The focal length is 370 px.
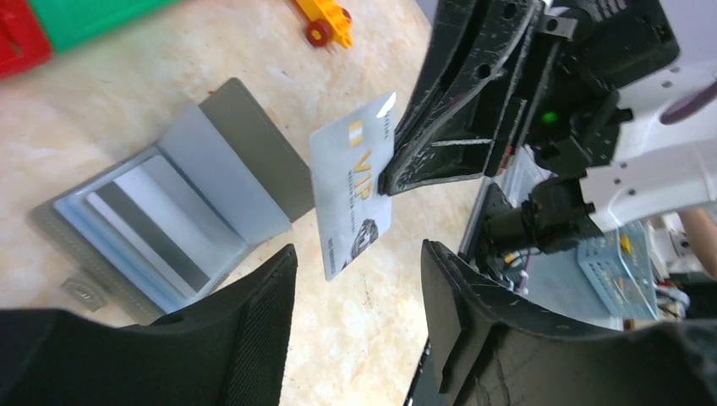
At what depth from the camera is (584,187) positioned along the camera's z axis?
0.432 m

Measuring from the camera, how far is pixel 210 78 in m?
0.303

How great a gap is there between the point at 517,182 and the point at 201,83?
1.902 feet

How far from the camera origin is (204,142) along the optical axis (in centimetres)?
23.4

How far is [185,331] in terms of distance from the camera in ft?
0.192

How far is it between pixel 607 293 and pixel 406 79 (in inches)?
25.90

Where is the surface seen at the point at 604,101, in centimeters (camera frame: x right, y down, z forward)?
(18.1, -7.7, 27.3)

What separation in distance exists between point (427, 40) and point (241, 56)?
0.379 meters

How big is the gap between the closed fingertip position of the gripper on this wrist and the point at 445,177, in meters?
0.088

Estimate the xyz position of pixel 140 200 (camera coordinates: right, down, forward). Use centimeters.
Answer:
(-14.1, -0.1, 22.8)

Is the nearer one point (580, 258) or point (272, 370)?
point (272, 370)

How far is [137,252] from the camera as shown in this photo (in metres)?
0.219

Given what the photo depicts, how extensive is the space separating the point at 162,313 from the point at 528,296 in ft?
1.750

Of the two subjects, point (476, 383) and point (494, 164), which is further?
point (494, 164)

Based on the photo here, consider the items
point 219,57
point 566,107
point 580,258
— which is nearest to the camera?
point 566,107

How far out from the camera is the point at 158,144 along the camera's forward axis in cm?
25.2

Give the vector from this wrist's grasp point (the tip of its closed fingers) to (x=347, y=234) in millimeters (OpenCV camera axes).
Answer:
(-9, -4, 33)

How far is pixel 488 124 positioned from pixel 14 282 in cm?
27.2

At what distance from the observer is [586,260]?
0.771 m

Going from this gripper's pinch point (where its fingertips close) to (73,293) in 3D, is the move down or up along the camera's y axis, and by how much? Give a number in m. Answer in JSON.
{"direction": "down", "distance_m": 0.032}

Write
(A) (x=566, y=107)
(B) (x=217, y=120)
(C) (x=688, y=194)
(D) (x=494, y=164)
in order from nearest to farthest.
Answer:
(D) (x=494, y=164)
(B) (x=217, y=120)
(A) (x=566, y=107)
(C) (x=688, y=194)

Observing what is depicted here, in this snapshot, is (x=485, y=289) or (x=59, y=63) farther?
(x=59, y=63)

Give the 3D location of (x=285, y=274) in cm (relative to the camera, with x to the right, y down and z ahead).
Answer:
(-2.5, 2.3, 11.7)

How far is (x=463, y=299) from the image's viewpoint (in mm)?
97

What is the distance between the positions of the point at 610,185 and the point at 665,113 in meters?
0.145

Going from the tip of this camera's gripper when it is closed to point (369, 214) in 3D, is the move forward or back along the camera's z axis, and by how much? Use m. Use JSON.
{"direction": "forward", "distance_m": 0.042}

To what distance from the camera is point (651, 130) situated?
28.9 centimetres
